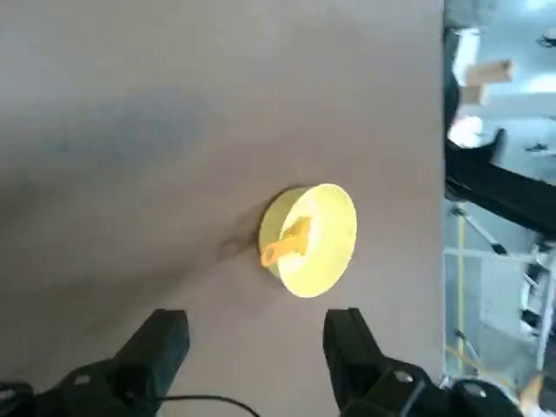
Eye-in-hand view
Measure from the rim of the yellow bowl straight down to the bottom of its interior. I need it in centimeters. 4
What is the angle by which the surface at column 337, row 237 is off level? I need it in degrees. 67
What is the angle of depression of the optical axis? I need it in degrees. 47
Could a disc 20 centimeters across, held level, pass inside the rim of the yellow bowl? no
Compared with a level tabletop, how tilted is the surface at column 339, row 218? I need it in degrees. 68
